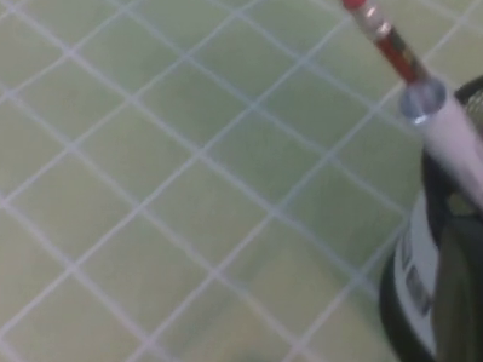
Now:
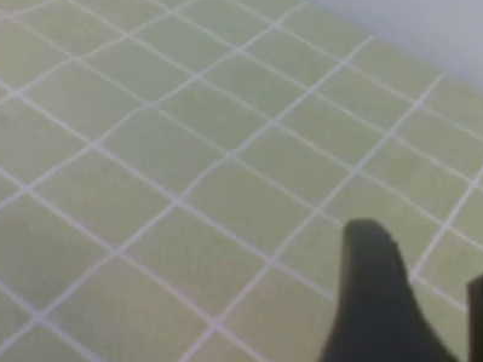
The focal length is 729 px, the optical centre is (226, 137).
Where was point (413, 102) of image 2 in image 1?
out of view
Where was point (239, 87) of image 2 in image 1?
out of view
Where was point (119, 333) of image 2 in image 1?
[355, 69]
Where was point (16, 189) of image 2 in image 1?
out of view
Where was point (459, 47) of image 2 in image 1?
out of view
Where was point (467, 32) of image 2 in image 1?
out of view
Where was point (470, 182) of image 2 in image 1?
out of view
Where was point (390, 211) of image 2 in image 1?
out of view
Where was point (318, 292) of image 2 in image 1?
out of view
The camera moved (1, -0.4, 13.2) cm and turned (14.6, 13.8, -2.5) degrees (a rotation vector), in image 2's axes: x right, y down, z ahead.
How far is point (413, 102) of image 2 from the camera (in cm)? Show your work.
Match in image 1: out of view, so can't triangulate
Depth ≈ 40.8 cm
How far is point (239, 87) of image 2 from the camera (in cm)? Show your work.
Match in image 1: out of view, so can't triangulate
Depth ≈ 37.5 cm
